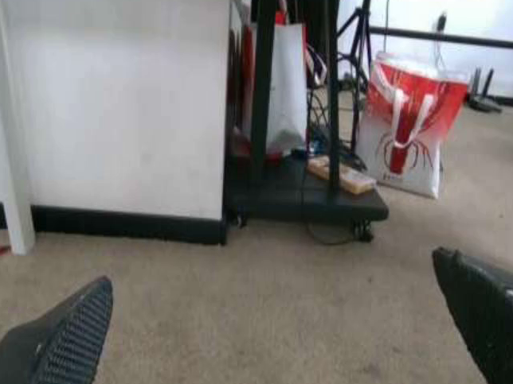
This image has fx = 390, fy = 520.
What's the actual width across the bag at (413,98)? I'd say 25.0 centimetres.
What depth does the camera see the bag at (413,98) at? Its depth is about 118.5 centimetres.
